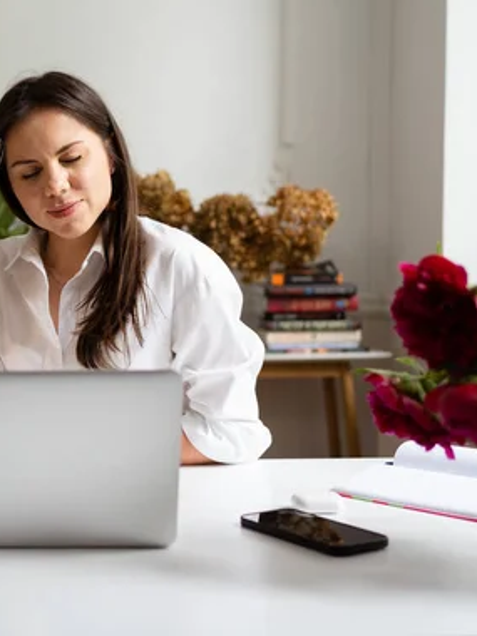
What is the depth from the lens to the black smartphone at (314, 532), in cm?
124.8
